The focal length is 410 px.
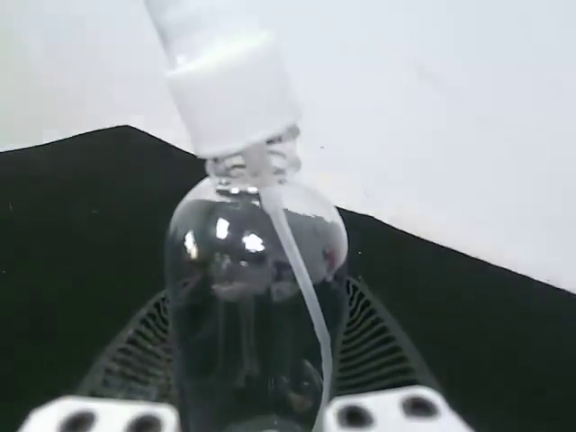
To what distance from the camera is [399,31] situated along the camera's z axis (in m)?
0.264

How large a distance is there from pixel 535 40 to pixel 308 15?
0.146 m

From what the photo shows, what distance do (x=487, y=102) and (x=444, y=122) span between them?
27 mm

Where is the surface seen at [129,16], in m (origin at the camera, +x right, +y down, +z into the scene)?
(-0.145, -0.184, 0.387)

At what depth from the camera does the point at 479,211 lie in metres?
0.266

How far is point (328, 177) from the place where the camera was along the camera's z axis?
1.059ft

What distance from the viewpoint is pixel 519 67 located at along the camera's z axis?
0.234 meters

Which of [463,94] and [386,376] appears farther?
[463,94]

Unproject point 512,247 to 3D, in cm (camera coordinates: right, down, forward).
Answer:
(14.6, 2.3, 26.0)

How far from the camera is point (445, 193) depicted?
0.275 metres

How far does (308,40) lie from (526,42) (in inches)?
5.53

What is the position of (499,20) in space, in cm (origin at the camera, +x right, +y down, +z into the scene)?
(12.4, -10.9, 23.3)

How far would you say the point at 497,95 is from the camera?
245 millimetres

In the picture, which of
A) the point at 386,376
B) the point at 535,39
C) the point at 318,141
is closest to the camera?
the point at 386,376

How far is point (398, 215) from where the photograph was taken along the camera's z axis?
297mm

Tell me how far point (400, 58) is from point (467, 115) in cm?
5.6

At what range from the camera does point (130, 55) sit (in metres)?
0.402

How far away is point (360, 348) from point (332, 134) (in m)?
0.233

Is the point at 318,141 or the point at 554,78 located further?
the point at 318,141

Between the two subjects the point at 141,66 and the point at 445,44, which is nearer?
the point at 445,44

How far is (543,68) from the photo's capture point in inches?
8.99

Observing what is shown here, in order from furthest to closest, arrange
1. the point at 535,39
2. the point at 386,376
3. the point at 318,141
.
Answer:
the point at 318,141 > the point at 535,39 > the point at 386,376
